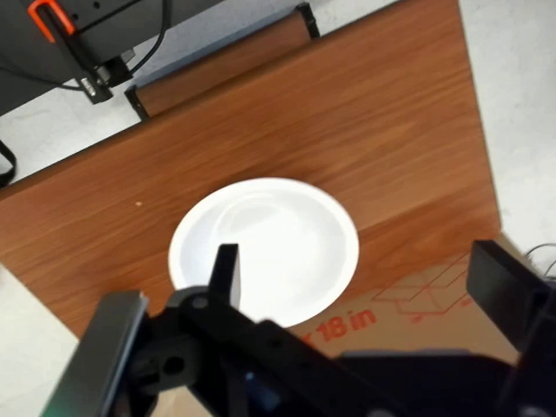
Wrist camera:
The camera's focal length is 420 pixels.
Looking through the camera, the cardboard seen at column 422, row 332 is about 51.8 centimetres away.
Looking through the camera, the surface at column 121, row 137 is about 44.8 centimetres away.
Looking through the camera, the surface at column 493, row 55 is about 119.4 centimetres away.
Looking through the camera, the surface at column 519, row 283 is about 12.8 centimetres away.
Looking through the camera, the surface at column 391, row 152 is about 48.8 centimetres away.
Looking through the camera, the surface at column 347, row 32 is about 42.2 centimetres away.
